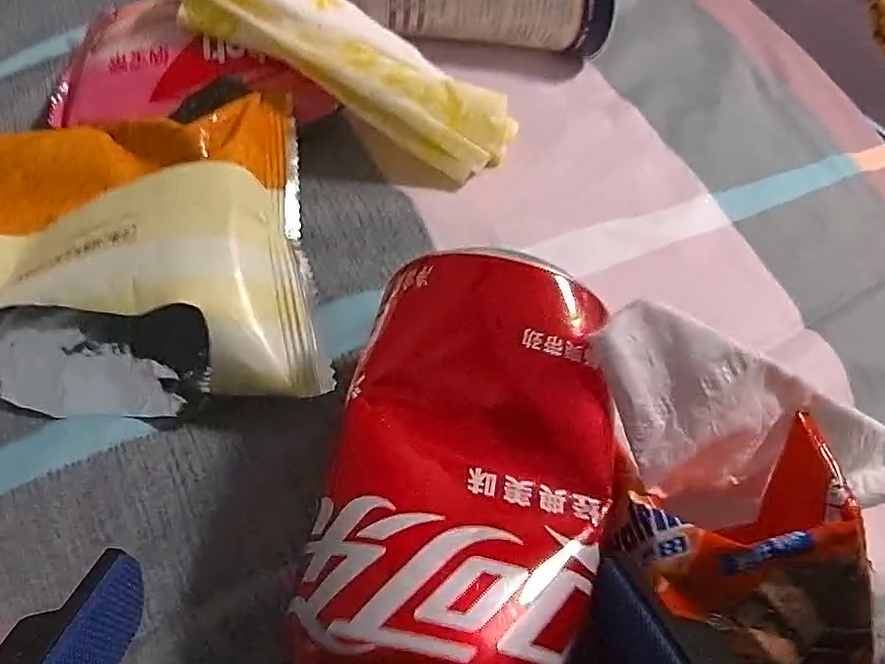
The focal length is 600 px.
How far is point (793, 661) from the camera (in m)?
0.092
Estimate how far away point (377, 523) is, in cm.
10.4
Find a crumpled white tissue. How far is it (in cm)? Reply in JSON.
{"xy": [700, 389], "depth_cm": 10.9}
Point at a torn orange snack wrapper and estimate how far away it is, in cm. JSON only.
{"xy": [768, 584], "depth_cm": 9.6}
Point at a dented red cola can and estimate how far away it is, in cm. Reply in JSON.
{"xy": [465, 505], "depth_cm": 10.3}
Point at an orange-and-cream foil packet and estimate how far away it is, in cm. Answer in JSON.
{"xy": [106, 252], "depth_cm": 14.5}
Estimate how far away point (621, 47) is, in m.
0.253
